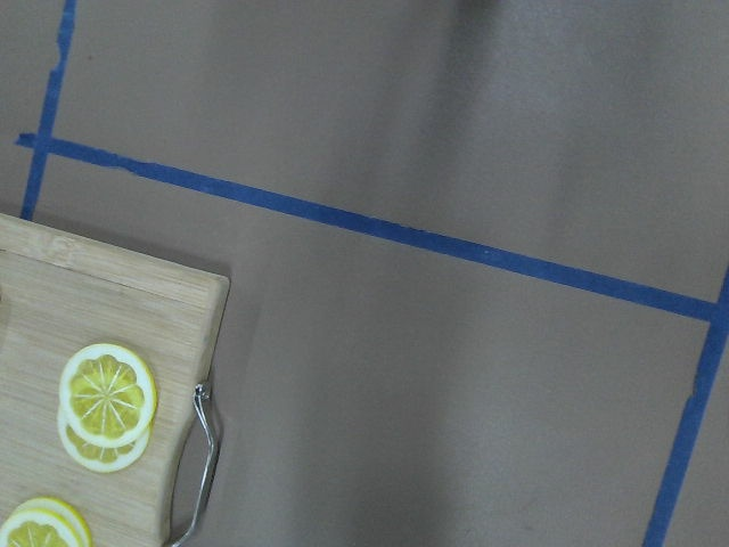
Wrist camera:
From where the picture was taken, the spot at pixel x=68, y=372 is about 29.5 centimeters away.
Measured from the camera, the spot at pixel x=399, y=128 is 28.6 centimeters away.
The estimated depth of the spot at pixel x=558, y=158 from the camera is 27.3 centimeters.
The distance from the spot at pixel x=68, y=372 to the spot at pixel x=436, y=531 is 22.3 centimeters.
Straight-line distance, the spot at pixel x=209, y=440 to the spot at pixel x=558, y=158: 24.6 centimeters.
The camera sees the spot at pixel x=549, y=329 at a depth of 27.7 centimeters.
The z-distance from the camera to the spot at pixel x=209, y=440 is 30.1 centimeters.
The range from the camera to the spot at pixel x=436, y=531 is 29.0 centimeters.
